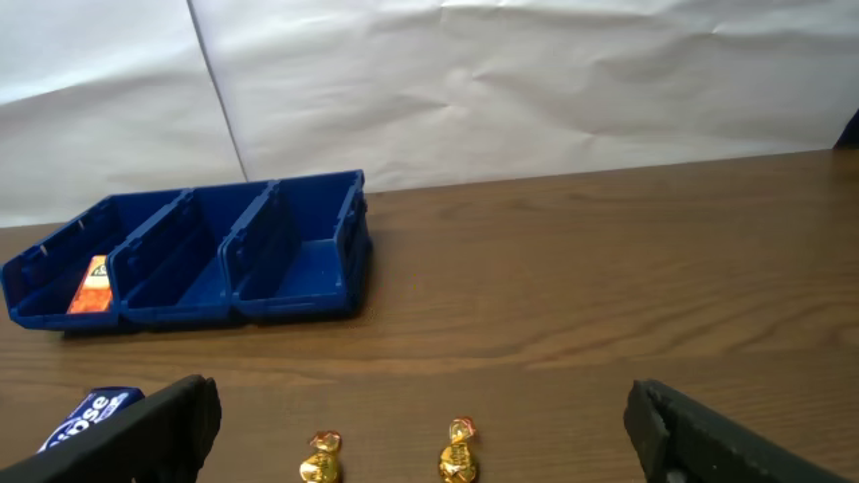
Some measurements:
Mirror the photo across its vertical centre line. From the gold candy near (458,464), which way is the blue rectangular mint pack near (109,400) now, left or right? right
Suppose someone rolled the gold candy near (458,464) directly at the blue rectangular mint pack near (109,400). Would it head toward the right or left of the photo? left
